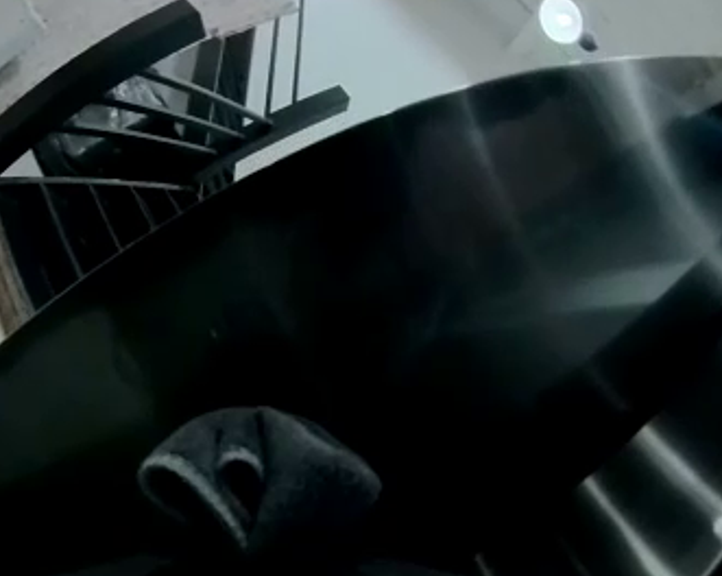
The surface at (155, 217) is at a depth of one hundred eighty-four centimetres.
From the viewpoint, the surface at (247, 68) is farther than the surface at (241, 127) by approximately thirty-seven centimetres.
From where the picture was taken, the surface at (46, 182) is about one hundred ten centimetres away.
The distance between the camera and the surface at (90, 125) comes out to one hundred nineteen centimetres.
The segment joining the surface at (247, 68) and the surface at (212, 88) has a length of forty centimetres.
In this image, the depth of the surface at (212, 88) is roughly two hundred thirty-four centimetres.
